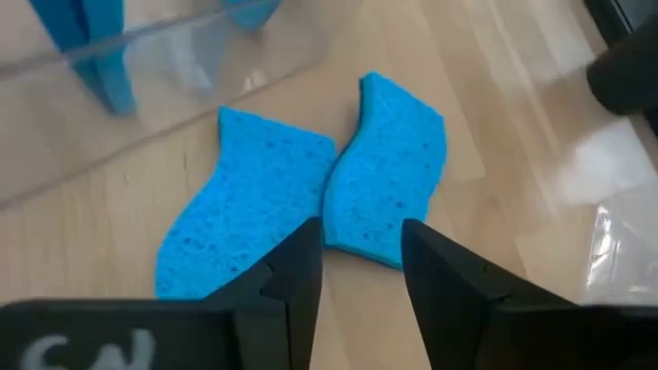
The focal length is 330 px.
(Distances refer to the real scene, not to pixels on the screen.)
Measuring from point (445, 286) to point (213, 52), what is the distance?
0.596ft

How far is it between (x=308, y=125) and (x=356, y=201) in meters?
0.06

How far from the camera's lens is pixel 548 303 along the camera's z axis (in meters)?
0.06

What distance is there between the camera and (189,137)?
0.17 m

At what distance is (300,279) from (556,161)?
280 millimetres

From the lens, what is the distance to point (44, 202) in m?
0.14

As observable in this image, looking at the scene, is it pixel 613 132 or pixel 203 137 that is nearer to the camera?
pixel 203 137

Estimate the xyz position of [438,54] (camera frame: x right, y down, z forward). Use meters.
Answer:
(0.086, -0.102, 0.261)

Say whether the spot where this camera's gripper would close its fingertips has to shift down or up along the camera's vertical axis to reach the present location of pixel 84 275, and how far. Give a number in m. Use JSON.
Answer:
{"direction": "down", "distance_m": 0.020}

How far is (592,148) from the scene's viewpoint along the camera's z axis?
29.5 cm

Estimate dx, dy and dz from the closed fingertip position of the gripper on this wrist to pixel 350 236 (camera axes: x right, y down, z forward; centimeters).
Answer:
(-0.1, 0.6, 4.6)

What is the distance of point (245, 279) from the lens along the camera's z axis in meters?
0.07

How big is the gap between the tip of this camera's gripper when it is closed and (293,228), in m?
0.06

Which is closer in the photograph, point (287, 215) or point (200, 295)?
point (200, 295)

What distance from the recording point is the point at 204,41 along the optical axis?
19.4 cm

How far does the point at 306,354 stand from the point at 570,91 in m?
0.35

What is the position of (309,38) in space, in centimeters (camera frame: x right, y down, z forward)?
(-1.3, -9.7, 22.2)

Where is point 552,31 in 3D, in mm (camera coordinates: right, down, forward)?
(227, -155, 334)

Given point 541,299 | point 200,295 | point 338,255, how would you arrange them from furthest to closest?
point 338,255 > point 200,295 > point 541,299

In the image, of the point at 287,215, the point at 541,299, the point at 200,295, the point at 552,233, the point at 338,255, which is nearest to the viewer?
the point at 541,299

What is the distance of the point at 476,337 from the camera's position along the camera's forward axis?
6.3 cm

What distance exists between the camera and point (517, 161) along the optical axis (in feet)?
0.84

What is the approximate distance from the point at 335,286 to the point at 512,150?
0.588ft

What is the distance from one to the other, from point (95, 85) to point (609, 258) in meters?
0.36

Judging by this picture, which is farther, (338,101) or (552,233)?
(552,233)

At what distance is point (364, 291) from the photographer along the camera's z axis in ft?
0.59

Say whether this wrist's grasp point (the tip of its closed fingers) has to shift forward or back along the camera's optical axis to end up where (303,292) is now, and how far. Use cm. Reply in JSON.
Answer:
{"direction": "back", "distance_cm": 3.3}
